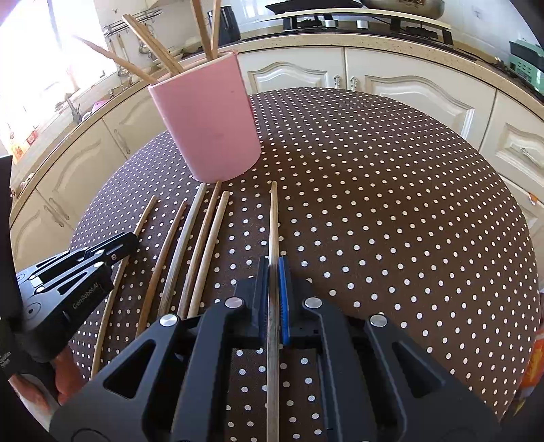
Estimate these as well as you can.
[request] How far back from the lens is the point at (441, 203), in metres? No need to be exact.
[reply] I'd say 0.13 metres.
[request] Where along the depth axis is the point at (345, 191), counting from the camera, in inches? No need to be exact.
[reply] Looks like 6 inches.
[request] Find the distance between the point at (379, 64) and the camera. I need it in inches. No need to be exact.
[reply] 15 inches or so.
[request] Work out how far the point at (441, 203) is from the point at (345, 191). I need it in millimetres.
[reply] It comes to 88 millimetres.
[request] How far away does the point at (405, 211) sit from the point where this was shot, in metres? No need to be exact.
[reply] Close to 0.14 metres.
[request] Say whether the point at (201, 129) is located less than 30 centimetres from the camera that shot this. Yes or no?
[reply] Yes.
